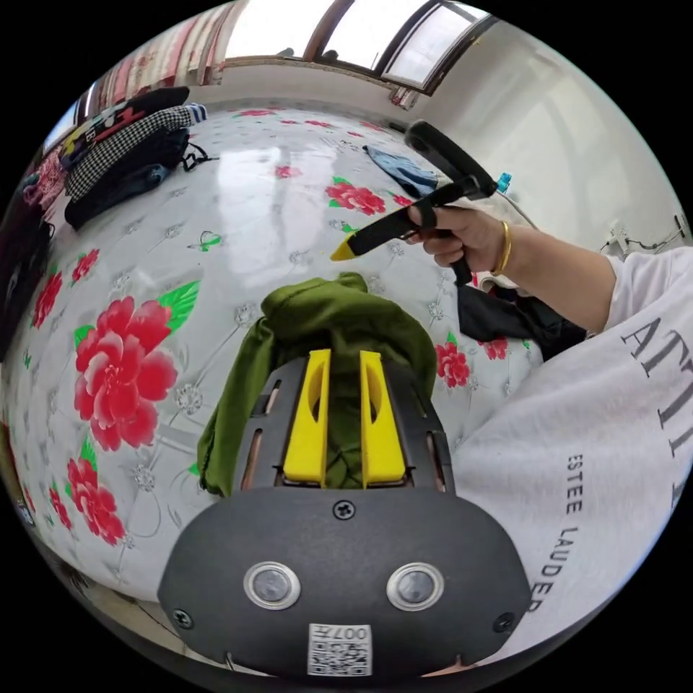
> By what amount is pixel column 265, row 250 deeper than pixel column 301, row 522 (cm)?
26.9
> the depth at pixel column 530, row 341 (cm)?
52.8
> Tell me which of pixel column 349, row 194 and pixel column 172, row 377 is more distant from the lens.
pixel column 349, row 194
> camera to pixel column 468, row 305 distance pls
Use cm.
41.9
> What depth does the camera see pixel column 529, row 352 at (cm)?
50.1
